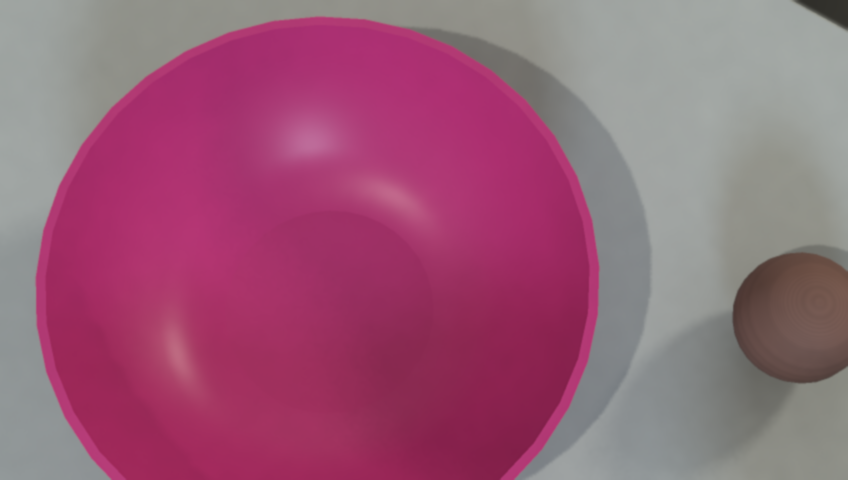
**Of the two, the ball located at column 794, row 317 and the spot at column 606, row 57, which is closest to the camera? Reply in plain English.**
The ball located at column 794, row 317, it seems.

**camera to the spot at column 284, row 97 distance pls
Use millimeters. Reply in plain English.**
That's 423 mm.

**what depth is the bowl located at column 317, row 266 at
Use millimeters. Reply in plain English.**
431 mm from the camera.

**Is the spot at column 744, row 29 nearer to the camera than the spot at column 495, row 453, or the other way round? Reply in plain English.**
Closer: the spot at column 495, row 453

